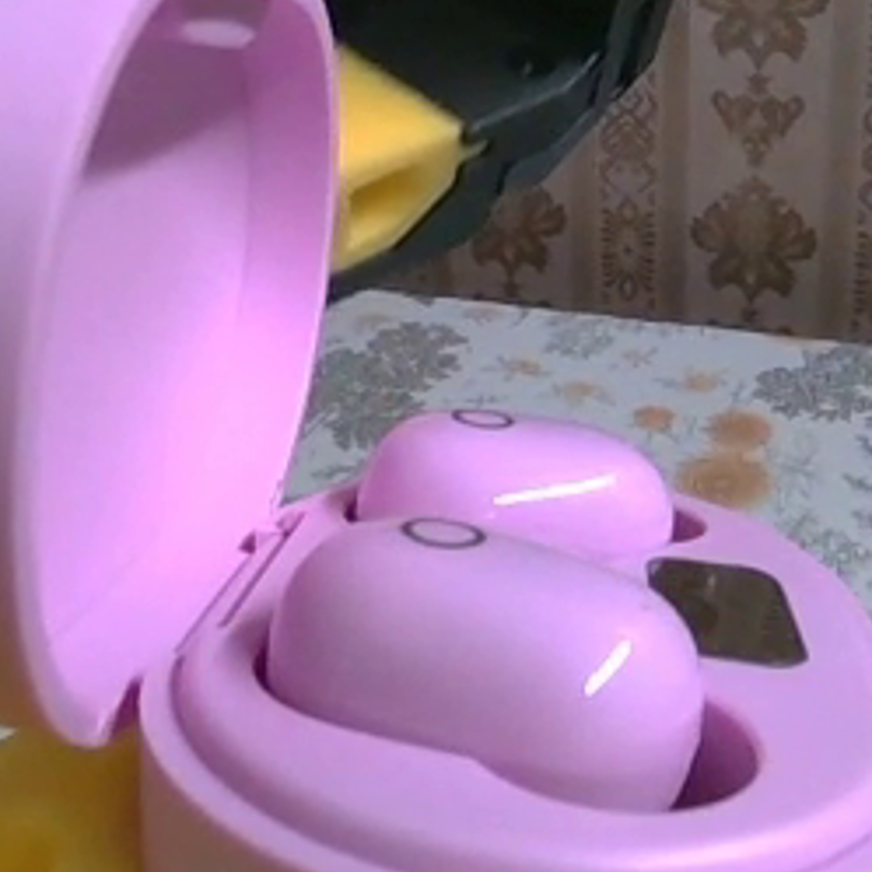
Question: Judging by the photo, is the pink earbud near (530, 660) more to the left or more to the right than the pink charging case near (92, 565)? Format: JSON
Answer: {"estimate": "right"}

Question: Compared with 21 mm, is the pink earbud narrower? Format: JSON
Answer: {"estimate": true}

